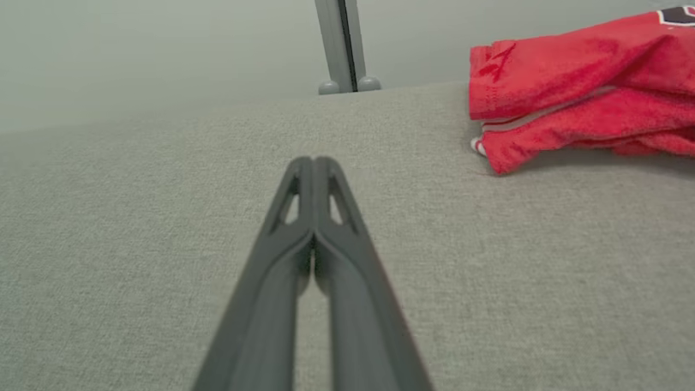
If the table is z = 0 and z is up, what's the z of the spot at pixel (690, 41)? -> It's 0.071 metres up.
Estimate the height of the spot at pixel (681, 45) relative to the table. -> Its height is 0.072 metres.
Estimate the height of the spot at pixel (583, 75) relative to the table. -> Its height is 0.053 metres.
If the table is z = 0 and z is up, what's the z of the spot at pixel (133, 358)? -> Its height is 0.000 metres.
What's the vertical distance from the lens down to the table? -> The camera is at 0.201 metres.
